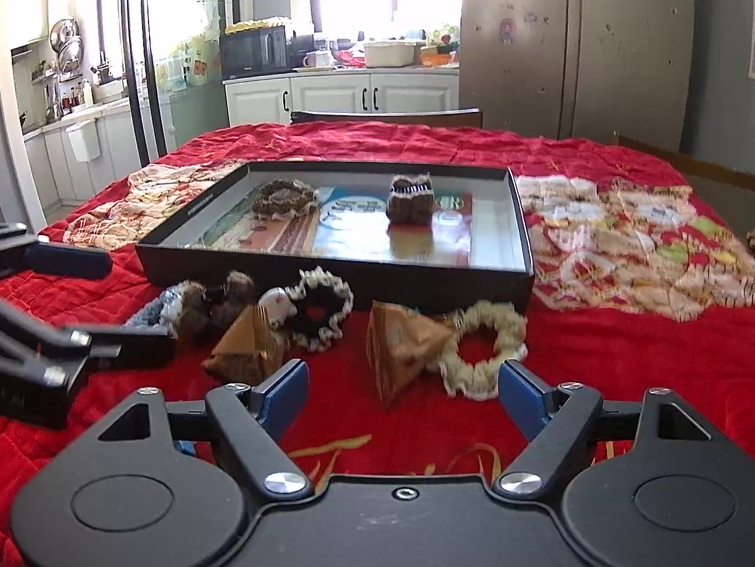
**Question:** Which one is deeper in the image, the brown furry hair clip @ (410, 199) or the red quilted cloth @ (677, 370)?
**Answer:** The brown furry hair clip.

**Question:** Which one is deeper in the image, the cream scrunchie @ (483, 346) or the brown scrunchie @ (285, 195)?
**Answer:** The brown scrunchie.

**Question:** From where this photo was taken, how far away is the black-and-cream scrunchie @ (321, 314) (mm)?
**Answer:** 247 mm.

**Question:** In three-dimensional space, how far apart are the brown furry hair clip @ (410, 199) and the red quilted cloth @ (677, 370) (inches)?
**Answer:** 10.6 in.

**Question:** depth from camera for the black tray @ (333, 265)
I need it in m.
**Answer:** 0.265 m.

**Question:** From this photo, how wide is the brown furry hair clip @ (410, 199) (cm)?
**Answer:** 4.5 cm.

